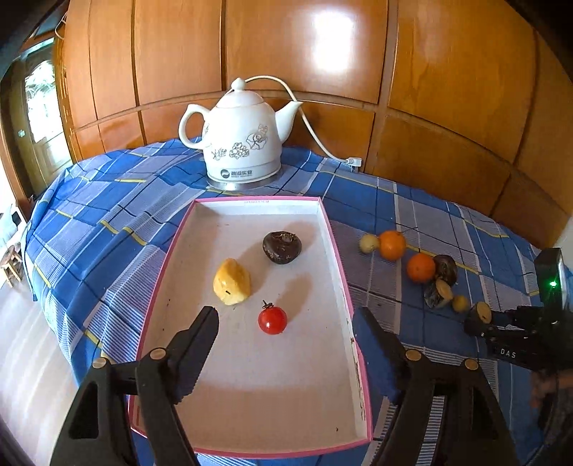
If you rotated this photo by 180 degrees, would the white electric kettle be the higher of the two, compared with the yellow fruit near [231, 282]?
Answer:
No
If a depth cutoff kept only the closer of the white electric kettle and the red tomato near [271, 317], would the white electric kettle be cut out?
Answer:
Yes
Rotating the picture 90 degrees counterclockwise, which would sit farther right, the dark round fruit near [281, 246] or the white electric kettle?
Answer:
The dark round fruit
